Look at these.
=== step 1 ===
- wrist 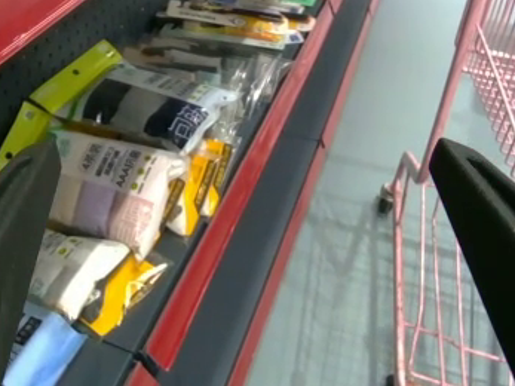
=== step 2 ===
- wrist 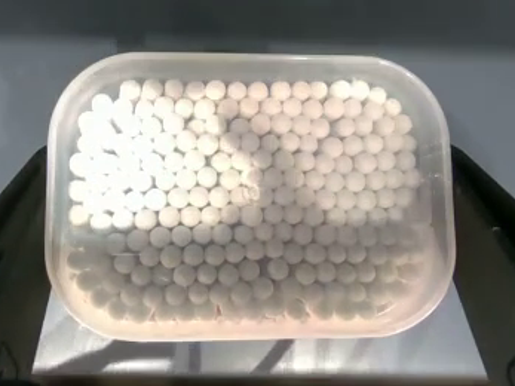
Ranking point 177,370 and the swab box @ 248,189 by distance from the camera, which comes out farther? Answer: Point 177,370.
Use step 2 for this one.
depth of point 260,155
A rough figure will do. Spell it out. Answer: Eleven centimetres.
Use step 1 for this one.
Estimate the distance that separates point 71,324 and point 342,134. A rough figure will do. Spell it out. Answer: One hundred sixteen centimetres.
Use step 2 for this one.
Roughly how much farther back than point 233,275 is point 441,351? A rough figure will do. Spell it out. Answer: Nine centimetres.
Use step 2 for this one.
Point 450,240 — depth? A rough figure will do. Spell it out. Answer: Eleven centimetres.
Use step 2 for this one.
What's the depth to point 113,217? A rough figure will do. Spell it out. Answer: Ten centimetres.
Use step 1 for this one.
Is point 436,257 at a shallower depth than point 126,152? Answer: No.
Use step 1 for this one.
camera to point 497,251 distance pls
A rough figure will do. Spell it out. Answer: Ten centimetres.
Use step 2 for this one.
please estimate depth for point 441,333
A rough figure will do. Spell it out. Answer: Twenty centimetres.
